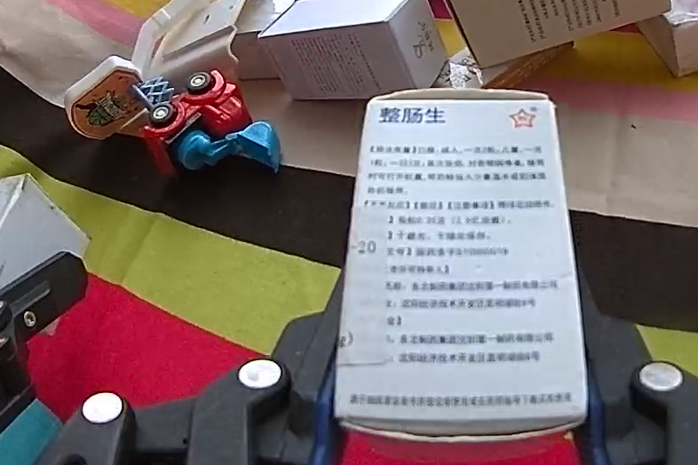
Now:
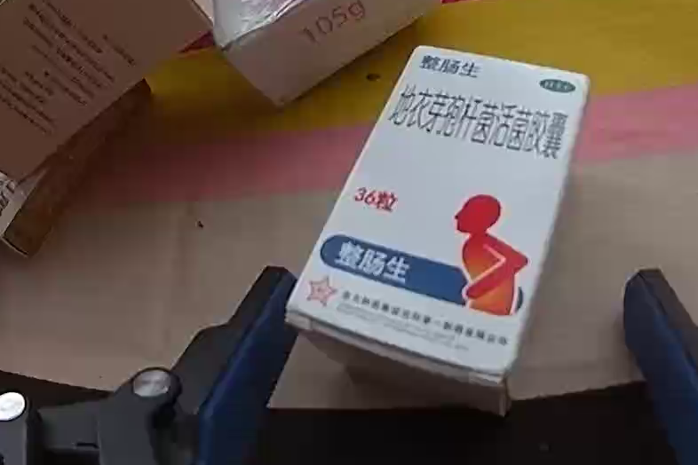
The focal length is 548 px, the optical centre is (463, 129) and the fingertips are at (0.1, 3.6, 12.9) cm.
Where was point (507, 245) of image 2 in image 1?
out of view
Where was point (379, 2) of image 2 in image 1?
out of view
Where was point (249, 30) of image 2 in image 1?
[689, 20]
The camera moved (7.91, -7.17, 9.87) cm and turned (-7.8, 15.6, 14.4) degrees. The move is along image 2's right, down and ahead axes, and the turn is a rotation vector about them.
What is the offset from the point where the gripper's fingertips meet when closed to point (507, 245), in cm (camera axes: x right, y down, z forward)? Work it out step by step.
In image 1: out of view, so can't triangulate
Depth ≈ 9.1 cm
Right of the camera = (x - centre x) · depth / focal length = (507 - 463) · 9.1 / 548 = 0.7 cm
Down from the camera = (y - centre y) · depth / focal length = (245 - 129) · 9.1 / 548 = 1.9 cm
Offset = (right, down, depth) - fingertips = (0.7, 1.9, 9.1) - (0.1, 3.6, 12.9) = (0.6, -1.7, -3.8) cm
Between the fingers? no
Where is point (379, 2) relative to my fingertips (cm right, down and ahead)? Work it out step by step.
In image 1: out of view, so can't triangulate
Depth ≈ 15.8 cm
Right of the camera ≈ -2.5 cm
Down from the camera ≈ -3.8 cm
Offset = (right, down, depth) - fingertips = (-2.5, -3.8, 15.8) - (0.1, 3.6, 12.9) = (-2.6, -7.4, 2.9) cm
Between the fingers? no
